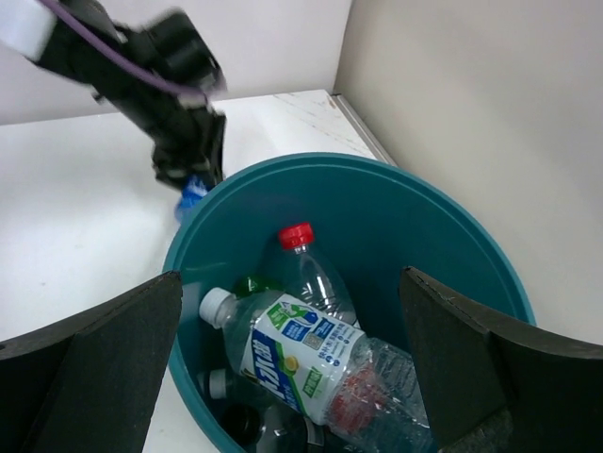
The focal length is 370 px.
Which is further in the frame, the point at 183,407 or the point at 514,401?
the point at 183,407

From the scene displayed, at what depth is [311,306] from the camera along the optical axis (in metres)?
0.304

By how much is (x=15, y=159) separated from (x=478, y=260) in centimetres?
67.7

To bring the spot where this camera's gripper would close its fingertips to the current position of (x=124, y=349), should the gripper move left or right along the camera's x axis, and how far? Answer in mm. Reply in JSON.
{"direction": "left", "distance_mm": 44}

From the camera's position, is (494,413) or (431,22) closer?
(494,413)

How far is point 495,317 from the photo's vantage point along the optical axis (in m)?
0.092

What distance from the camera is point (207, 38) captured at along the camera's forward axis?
0.676 meters

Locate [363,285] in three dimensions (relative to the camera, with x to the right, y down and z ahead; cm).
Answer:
(6.6, 6.2, 41.1)

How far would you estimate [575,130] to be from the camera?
0.457 m

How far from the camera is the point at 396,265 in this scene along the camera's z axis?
0.366m

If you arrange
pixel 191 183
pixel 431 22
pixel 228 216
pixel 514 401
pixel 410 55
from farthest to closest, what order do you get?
pixel 410 55
pixel 431 22
pixel 191 183
pixel 228 216
pixel 514 401

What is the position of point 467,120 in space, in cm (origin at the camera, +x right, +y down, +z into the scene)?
(26.5, -17.5, 59.7)

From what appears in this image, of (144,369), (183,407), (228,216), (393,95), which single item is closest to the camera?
(144,369)

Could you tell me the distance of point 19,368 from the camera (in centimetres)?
6.5

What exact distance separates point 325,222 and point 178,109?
8.62 inches

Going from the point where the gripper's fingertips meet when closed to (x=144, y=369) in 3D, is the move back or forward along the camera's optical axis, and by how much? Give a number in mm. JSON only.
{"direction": "back", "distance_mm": 35}

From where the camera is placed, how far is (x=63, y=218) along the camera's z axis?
53.6 cm

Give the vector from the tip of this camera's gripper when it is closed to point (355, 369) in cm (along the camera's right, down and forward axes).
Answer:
(4.1, 7.7, 10.7)

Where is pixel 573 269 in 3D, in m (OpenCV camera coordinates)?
(0.365, 0.054, 0.497)

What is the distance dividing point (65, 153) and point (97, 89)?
31.8cm

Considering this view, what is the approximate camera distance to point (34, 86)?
0.615 meters

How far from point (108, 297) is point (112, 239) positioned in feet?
0.303

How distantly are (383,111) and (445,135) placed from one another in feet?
0.580

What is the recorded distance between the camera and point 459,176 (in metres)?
0.639

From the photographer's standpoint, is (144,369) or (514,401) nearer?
(514,401)

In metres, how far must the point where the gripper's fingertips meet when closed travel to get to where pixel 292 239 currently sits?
0.194

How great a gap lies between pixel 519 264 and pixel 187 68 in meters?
0.536
